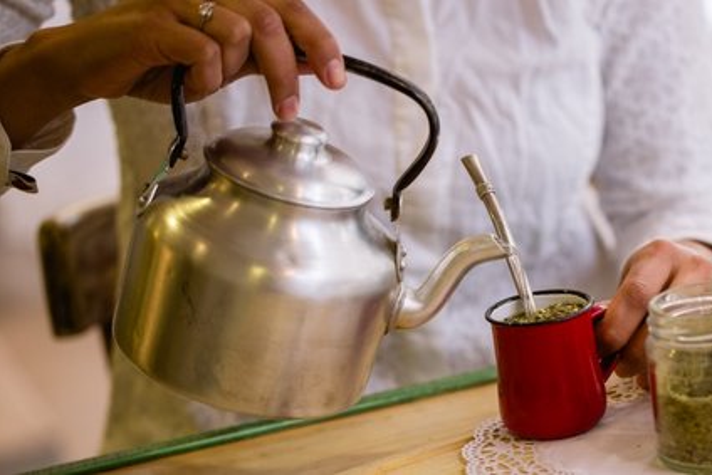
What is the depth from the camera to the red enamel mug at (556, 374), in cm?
92.4
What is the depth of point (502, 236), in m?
0.929
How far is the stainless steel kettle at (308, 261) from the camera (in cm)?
84.1
